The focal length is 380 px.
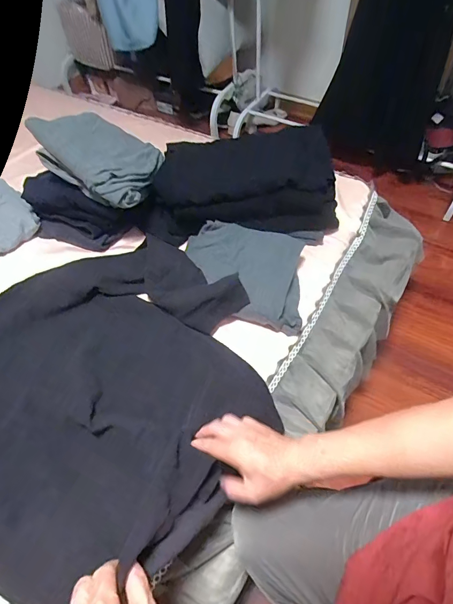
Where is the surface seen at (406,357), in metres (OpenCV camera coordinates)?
(0.535, 0.166, 1.131)

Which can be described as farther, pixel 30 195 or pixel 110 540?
pixel 30 195

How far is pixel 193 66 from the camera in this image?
1.697 meters

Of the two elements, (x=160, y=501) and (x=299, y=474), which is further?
(x=160, y=501)

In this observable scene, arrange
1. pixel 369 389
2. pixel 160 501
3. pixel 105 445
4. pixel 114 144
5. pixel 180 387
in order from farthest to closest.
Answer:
pixel 369 389 > pixel 114 144 > pixel 180 387 > pixel 105 445 > pixel 160 501

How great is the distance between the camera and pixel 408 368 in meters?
1.119

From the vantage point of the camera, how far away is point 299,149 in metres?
0.778

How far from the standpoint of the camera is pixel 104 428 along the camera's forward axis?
1.853ft

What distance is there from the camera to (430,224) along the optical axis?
1.436m

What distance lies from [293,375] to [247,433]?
239mm

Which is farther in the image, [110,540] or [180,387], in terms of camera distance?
[180,387]

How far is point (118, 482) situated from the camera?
500 mm

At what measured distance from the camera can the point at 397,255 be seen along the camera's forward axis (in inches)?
35.59

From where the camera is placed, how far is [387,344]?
3.749ft

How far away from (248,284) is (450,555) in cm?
48.6

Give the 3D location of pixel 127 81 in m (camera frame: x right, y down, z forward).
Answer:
(-0.530, -1.177, 2.036)

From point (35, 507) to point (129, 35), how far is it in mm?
1895

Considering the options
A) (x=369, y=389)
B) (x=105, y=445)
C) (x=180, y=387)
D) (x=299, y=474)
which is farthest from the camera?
(x=369, y=389)

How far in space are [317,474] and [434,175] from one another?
5.025 ft

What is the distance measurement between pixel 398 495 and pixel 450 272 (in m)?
1.068

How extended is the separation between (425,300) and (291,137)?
760 millimetres

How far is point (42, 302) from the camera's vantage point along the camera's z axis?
0.723 meters

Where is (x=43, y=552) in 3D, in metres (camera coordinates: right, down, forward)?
(-0.214, 0.293, 0.446)
